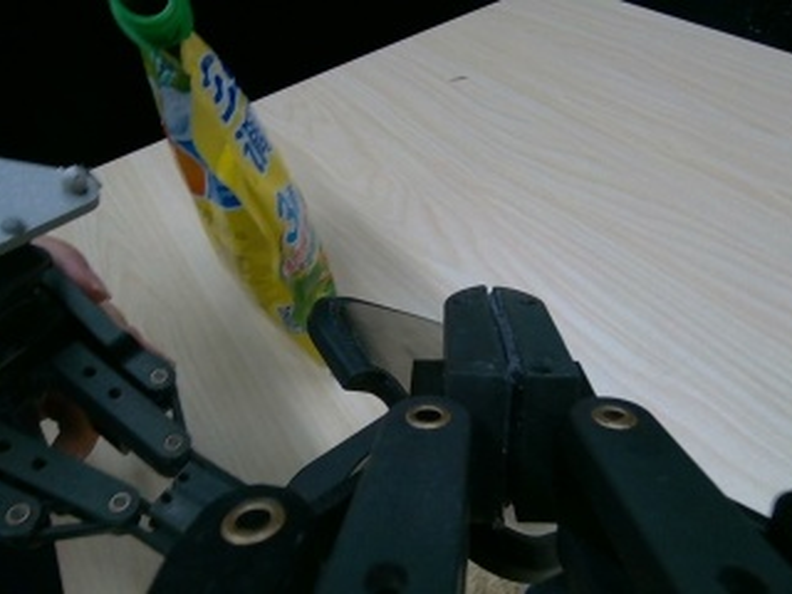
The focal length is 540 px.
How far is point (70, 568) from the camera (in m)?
0.230
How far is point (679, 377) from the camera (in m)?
0.258
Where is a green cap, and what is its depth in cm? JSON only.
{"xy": [159, 30], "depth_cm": 14.9}
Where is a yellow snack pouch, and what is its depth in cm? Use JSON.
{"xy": [248, 199], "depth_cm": 20.1}
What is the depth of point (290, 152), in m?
0.427
